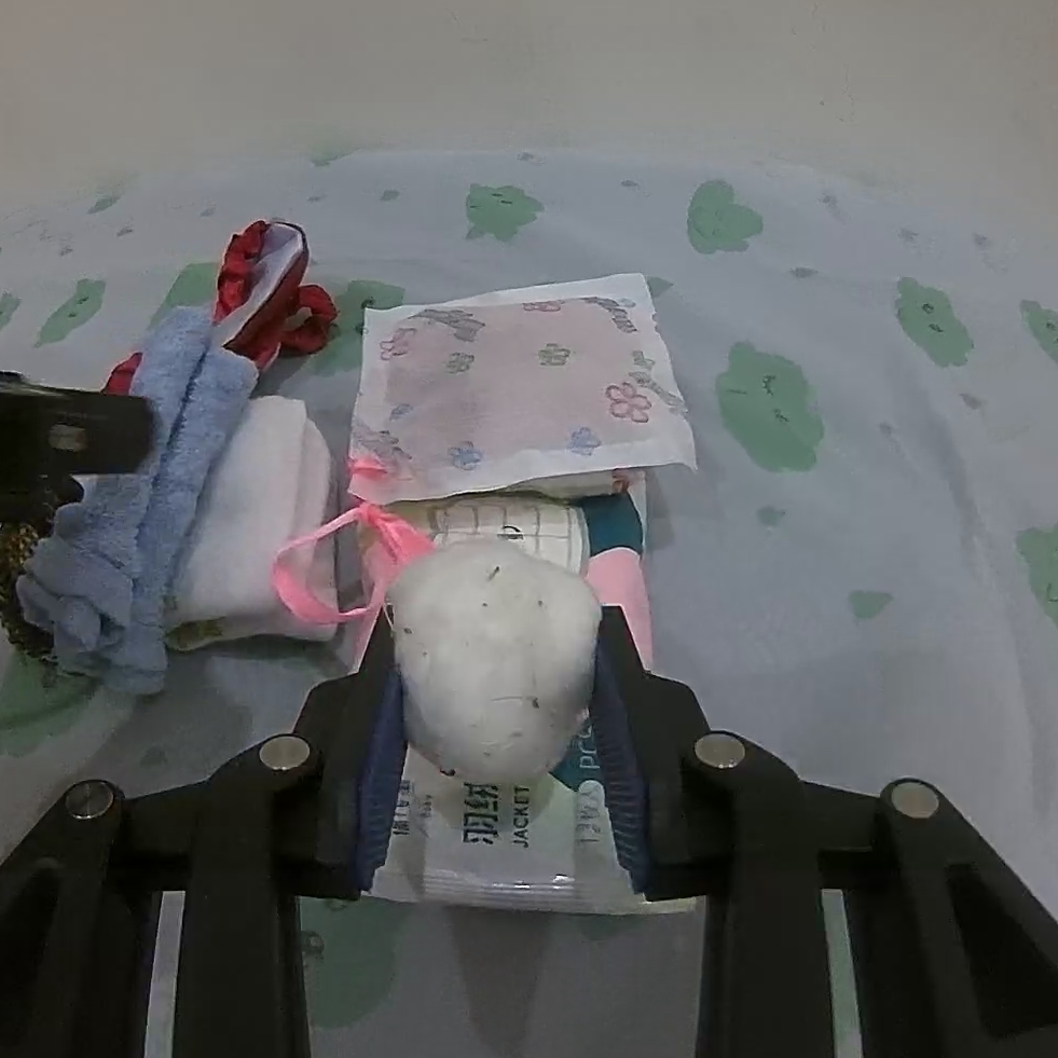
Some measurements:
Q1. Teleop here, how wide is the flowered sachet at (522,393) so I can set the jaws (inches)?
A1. Looks like 3.9 in.

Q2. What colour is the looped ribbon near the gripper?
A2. The looped ribbon is pink.

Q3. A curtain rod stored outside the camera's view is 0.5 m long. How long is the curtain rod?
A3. 0.5 m

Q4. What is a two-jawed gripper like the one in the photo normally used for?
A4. Grasping and holding objects

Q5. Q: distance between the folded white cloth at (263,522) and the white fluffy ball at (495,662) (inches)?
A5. ~4.3 in

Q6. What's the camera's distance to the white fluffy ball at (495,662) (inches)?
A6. 3.9 in or so.

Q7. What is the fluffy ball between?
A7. The fluffy ball is between the two jaws of the gripper.

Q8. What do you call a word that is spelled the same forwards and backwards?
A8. A palindrome

